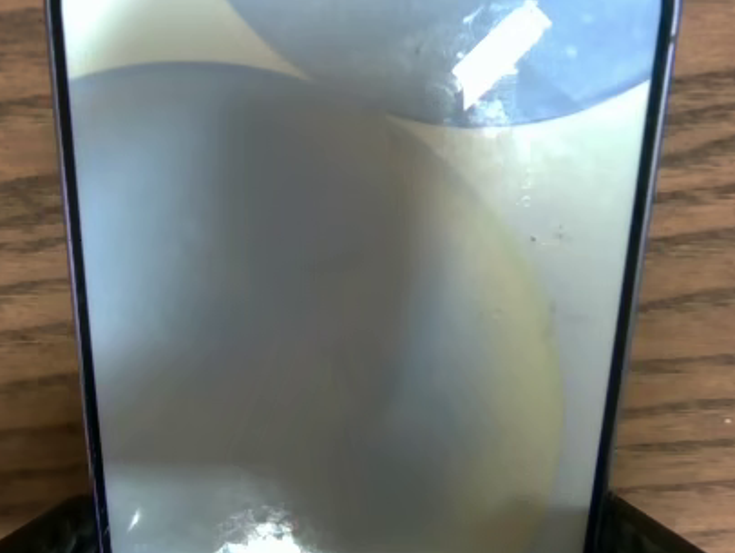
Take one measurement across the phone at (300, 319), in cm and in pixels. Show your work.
True size ~ 8.1 cm
Edges: (76, 319), (630, 319)
Size in the image = 630 - 76 = 554 px
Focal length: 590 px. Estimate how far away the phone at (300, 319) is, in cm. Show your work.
Depth = focal length * true size / size in the image = 590 * 8.1 / 554 = 8.6 cm
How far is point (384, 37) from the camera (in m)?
0.075
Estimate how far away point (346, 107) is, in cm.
7.7
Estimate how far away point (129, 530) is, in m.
0.093
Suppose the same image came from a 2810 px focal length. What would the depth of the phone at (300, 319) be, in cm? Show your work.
Depth = focal length * true size / size in the image = 2810 * 8.1 / 554 = 41.1 cm
